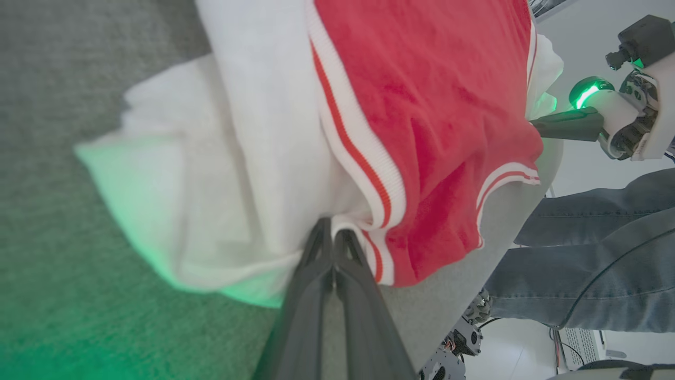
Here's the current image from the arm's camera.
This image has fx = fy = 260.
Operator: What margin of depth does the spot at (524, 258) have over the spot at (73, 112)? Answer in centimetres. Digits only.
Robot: 50.0
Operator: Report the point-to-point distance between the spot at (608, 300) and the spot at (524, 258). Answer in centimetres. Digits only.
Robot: 15.1
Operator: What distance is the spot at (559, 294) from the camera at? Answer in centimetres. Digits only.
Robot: 48.7
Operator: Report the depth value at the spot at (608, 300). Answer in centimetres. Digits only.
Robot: 44.5
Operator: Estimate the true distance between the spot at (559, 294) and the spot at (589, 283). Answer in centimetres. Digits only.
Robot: 6.8
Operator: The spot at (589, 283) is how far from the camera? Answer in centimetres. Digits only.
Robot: 43.5
